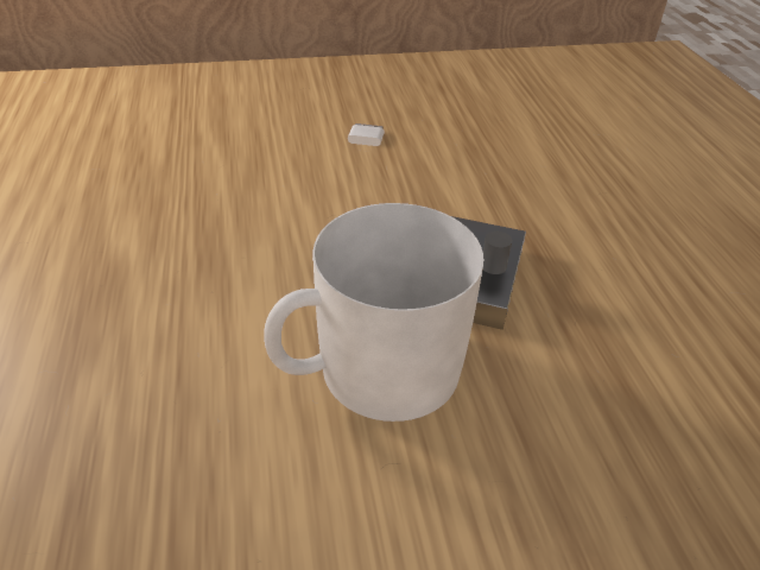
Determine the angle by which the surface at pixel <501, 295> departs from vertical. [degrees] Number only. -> 90
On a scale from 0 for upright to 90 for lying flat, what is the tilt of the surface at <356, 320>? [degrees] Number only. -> 0
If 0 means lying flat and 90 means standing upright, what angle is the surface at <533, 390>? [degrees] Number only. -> 0
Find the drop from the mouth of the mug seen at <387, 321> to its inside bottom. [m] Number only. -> 0.096
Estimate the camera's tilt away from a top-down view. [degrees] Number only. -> 48
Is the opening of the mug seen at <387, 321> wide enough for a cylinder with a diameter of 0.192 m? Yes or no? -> no
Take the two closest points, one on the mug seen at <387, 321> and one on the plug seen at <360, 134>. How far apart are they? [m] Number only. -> 0.246
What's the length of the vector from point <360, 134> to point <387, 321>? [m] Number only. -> 0.359
